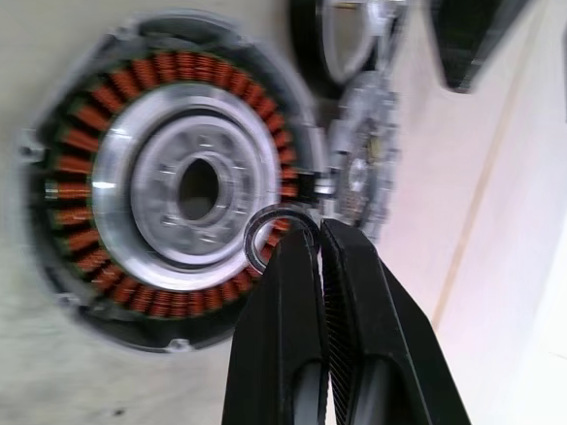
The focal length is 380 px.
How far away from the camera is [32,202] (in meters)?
0.09

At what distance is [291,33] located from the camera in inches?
5.67

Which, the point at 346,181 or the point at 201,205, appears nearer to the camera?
the point at 201,205

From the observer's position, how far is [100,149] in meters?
0.10

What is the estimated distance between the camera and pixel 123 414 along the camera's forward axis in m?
0.12

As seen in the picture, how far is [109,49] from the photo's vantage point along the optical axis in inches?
3.80

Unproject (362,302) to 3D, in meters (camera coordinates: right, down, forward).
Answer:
(0.013, 0.015, 0.064)

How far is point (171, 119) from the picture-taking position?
0.11 metres

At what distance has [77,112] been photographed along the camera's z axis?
0.09 meters

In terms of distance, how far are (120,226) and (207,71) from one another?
0.168 ft

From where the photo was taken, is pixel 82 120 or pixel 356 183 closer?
pixel 82 120

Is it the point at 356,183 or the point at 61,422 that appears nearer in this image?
the point at 61,422

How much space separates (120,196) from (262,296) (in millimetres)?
55

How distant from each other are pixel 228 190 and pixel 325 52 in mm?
65

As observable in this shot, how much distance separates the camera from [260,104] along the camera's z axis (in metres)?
0.13

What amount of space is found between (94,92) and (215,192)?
45mm

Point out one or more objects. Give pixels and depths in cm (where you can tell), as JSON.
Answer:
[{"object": "motor housing", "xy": [167, 189], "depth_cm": 11.0}, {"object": "small dark ring", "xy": [264, 235]}]

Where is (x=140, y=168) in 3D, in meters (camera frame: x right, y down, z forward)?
(-0.039, -0.012, 0.104)
